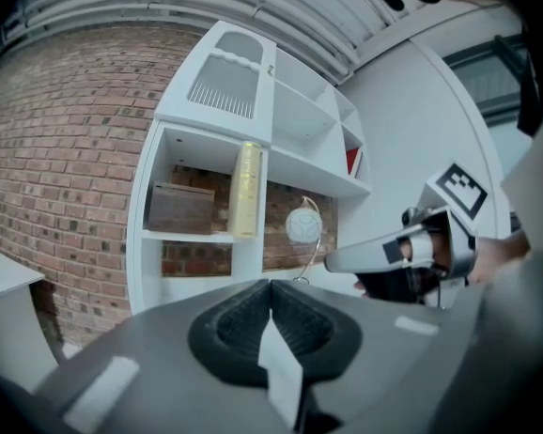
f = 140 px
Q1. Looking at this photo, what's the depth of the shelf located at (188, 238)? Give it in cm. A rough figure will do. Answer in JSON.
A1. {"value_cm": 26}

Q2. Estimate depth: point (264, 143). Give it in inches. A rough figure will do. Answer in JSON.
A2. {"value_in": 14}

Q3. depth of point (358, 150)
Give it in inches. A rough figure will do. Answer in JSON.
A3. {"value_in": 29}

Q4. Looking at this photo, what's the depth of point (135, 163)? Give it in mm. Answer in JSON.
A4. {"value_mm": 412}

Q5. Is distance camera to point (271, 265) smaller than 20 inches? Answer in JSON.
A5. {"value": false}

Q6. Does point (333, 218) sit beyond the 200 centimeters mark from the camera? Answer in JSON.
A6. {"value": false}

